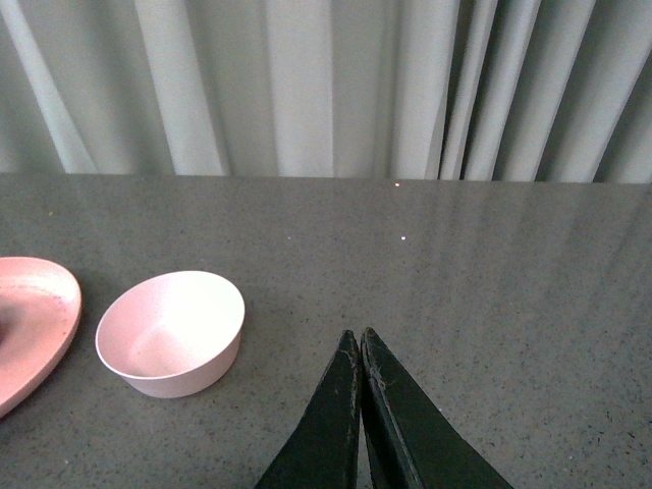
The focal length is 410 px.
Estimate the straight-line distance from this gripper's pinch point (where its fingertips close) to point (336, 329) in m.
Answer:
0.290

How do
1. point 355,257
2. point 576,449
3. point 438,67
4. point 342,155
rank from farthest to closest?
point 342,155, point 438,67, point 355,257, point 576,449

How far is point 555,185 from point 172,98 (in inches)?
23.70

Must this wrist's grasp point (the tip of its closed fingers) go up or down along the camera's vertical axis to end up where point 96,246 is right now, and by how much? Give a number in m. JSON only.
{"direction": "up", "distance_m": 0.027}

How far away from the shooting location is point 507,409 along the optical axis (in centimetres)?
31.9

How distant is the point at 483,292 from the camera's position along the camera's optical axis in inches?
16.97

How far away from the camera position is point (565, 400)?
0.324 m

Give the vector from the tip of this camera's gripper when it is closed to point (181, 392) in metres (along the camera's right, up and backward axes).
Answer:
(-0.121, -0.090, -0.215)

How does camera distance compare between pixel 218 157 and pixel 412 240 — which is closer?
pixel 412 240

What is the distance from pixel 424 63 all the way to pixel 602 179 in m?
0.360

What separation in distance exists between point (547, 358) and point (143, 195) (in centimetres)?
56.0

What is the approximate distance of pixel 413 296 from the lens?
42.4 centimetres

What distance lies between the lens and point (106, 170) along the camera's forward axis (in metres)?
0.662

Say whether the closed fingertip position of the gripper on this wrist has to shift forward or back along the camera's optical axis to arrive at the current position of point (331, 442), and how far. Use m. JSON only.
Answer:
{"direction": "back", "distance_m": 0.036}

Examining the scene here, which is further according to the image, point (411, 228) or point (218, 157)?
point (218, 157)

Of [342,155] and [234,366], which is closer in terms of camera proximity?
[234,366]

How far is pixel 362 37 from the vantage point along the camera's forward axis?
1.733 feet

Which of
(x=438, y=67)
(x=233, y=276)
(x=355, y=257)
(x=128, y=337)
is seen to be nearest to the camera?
(x=128, y=337)

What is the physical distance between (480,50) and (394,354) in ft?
1.301

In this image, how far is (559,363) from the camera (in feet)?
1.166

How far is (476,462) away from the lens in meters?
0.061

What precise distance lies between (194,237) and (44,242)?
0.609 ft

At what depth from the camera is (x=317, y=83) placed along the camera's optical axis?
0.556m

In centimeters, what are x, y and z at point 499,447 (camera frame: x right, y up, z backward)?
(12.6, -14.4, -29.3)

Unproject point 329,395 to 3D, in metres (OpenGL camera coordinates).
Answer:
(0.001, -0.027, -0.075)

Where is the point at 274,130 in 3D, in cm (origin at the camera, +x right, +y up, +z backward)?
(-7.9, 18.2, -62.1)

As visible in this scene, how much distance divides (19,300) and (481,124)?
2.001ft
